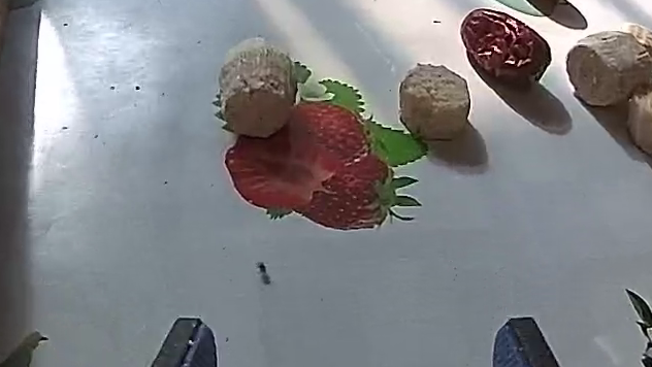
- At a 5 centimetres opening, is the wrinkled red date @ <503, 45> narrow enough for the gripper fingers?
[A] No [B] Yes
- B
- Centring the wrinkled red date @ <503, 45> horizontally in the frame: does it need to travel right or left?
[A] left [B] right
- A
